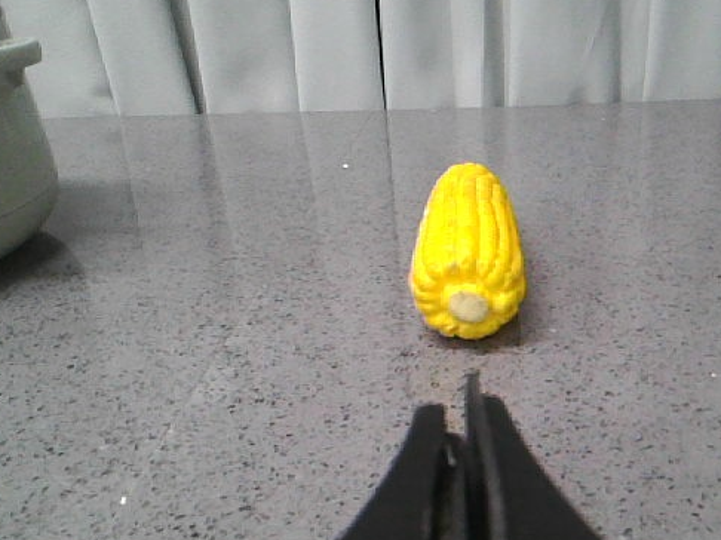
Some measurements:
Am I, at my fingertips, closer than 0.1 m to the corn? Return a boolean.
false
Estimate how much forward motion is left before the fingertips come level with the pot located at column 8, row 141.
0.287 m
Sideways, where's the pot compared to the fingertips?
0.238 m left
